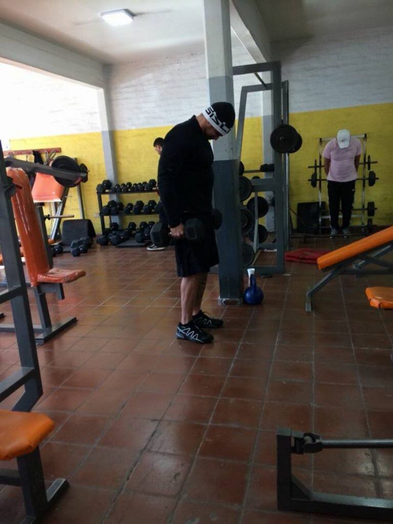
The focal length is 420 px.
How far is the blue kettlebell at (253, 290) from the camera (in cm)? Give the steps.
Opposite edges: (253, 274), (253, 305)
True size ≈ 23.6 cm
Size in the image = 305 - 274 = 31 px
Depth = focal length × true size / size in the image = 420 × 23.6 / 31 = 319.7 cm
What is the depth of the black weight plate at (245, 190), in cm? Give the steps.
Opposite edges: (241, 175), (243, 202)
True size ≈ 24.6 cm
Size in the image = √((243 - 241)² + (202 - 175)²) = 27 px
Depth = focal length × true size / size in the image = 420 × 24.6 / 27 = 382.7 cm
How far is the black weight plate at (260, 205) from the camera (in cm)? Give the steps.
Opposite edges: (250, 198), (266, 214)
True size ≈ 24.6 cm
Size in the image = √((266 - 250)² + (214 - 198)²) = 23 px
Depth = focal length × true size / size in the image = 420 × 24.6 / 23 = 449.2 cm
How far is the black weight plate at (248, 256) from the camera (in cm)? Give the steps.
Opposite edges: (246, 242), (246, 267)
True size ≈ 23.6 cm
Size in the image = 267 - 242 = 25 px
Depth = focal length × true size / size in the image = 420 × 23.6 / 25 = 396.5 cm
